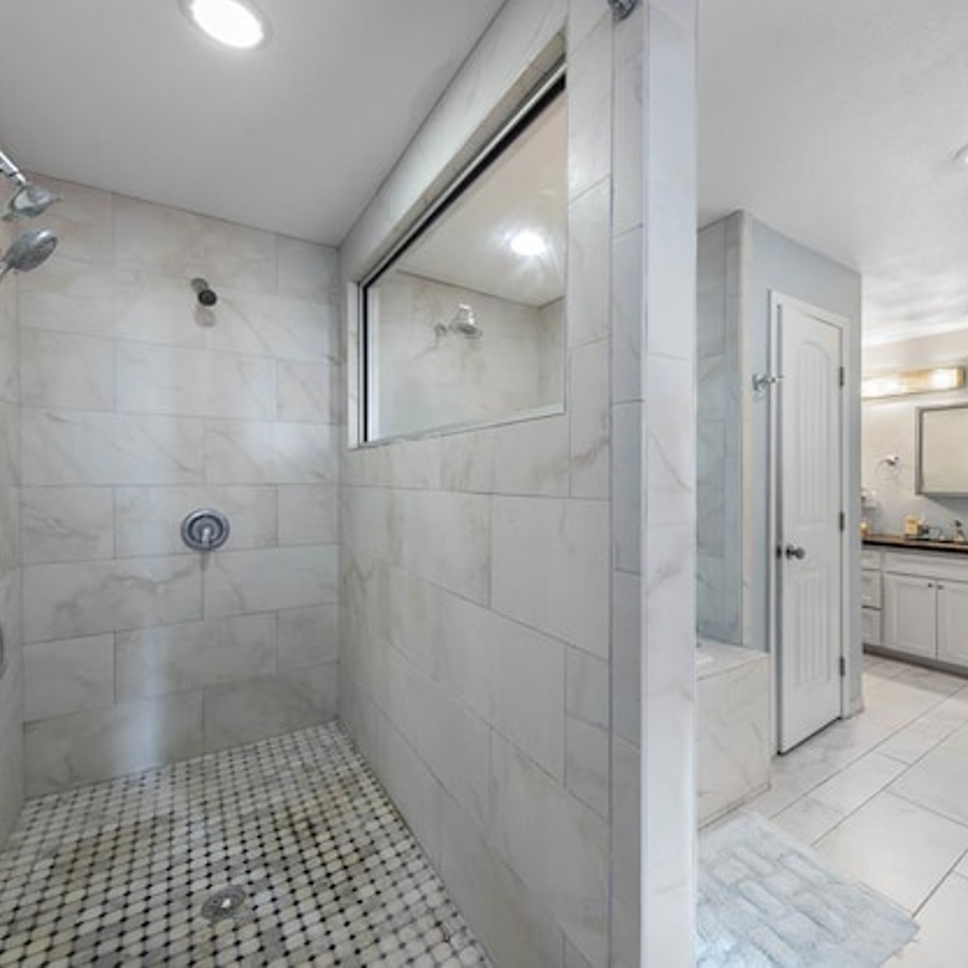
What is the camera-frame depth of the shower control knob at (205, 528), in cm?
223.8
